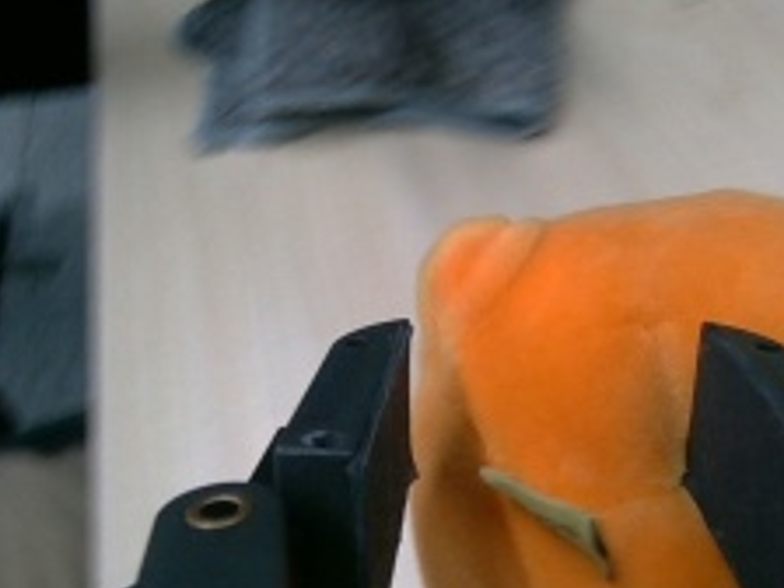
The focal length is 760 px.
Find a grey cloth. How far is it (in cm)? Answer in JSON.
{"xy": [400, 33], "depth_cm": 28.8}
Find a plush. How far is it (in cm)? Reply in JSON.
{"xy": [624, 586], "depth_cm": 11.1}
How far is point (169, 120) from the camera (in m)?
0.33
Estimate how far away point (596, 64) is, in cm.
31.1
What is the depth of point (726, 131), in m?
0.28
